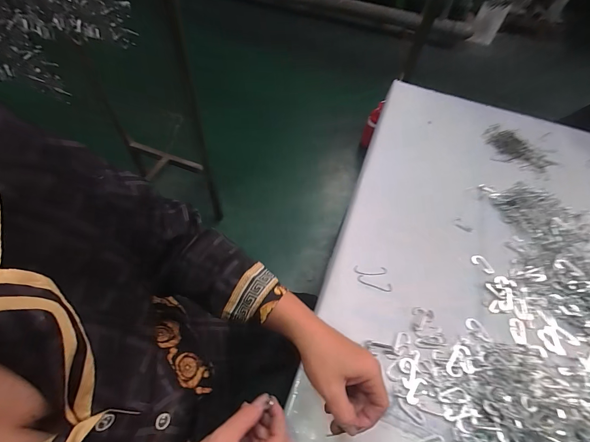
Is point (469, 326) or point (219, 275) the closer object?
point (219, 275)

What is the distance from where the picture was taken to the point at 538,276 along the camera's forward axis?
1.626 feet

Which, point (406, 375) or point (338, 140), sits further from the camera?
point (338, 140)

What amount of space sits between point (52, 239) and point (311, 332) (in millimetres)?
241

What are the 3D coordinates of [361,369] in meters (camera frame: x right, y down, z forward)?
(0.066, 0.146, 0.292)

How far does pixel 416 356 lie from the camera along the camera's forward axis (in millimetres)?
410

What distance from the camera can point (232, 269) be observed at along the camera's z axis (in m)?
0.33

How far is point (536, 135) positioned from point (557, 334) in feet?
1.70

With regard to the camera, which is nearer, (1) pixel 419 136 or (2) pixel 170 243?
(2) pixel 170 243

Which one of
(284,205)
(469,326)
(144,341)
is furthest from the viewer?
(284,205)

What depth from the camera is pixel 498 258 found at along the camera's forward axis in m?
0.51

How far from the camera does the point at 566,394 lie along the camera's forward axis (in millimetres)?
397

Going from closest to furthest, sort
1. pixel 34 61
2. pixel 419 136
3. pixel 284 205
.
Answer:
pixel 34 61 → pixel 419 136 → pixel 284 205

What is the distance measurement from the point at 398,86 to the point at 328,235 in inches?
33.40

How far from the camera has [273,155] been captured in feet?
5.99

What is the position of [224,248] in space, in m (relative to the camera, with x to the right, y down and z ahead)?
(-0.083, 0.032, 0.343)

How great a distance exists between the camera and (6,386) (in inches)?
7.62

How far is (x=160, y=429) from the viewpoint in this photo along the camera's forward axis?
0.894 feet

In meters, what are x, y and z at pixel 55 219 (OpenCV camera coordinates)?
(-0.168, -0.002, 0.205)

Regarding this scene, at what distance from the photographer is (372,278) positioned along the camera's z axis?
1.558 ft

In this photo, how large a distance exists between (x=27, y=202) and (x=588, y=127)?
3.807 ft

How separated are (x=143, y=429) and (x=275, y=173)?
156.1 cm

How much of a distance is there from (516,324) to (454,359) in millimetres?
125
